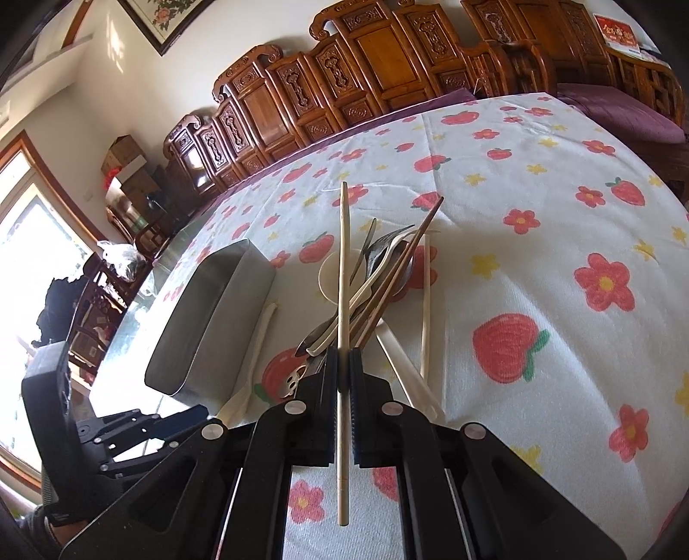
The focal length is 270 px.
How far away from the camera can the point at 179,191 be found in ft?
5.60

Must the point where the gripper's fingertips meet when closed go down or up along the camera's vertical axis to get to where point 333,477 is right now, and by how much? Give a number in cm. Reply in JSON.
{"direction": "down", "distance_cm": 8.8}

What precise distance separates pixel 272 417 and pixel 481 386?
0.13 meters

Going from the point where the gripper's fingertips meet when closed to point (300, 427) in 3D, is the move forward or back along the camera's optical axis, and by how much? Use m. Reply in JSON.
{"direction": "back", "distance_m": 0.056}

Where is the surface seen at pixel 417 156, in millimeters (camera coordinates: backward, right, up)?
(-356, 113, 205)

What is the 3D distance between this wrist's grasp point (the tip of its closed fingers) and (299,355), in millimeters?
96

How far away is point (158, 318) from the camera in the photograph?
19.06 inches

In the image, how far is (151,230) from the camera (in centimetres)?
151.1

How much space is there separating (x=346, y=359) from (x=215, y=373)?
0.559ft

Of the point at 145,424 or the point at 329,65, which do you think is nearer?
the point at 145,424

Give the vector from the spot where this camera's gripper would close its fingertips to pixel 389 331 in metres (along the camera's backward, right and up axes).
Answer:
(-0.043, 0.030, 0.010)

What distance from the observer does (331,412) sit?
0.259 ft

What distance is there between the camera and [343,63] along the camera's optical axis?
2.924 ft

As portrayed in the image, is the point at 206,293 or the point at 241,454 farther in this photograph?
the point at 206,293

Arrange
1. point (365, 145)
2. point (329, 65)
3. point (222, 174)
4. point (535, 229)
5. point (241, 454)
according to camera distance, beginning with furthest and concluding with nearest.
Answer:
point (222, 174), point (329, 65), point (365, 145), point (535, 229), point (241, 454)

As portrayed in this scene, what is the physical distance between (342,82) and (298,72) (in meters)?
0.24

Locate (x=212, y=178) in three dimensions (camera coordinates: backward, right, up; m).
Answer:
(-1.547, -0.898, 0.766)

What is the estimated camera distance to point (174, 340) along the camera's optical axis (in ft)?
0.97

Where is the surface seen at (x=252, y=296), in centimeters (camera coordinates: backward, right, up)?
(-28.8, -10.1, -0.6)

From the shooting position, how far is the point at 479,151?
293mm

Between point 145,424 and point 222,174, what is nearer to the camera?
point 145,424

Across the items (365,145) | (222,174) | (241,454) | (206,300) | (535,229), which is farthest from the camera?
(222,174)

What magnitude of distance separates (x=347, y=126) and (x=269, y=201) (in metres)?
0.86

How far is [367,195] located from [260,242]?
7.52 inches

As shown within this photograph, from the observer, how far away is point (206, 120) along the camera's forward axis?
4.199 ft

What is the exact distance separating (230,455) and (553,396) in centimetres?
16.5

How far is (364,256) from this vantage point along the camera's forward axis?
23.2cm
